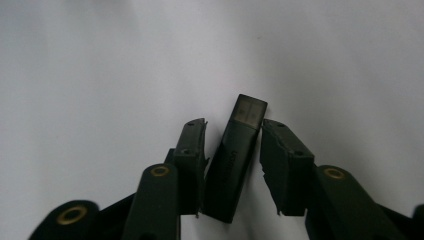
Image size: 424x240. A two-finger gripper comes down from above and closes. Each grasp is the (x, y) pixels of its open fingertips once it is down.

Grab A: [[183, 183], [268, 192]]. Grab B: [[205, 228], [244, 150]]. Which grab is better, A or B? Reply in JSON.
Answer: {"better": "A", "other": "finger_hits_object"}

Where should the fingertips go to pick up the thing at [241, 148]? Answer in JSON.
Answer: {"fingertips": [[196, 141], [272, 168]]}

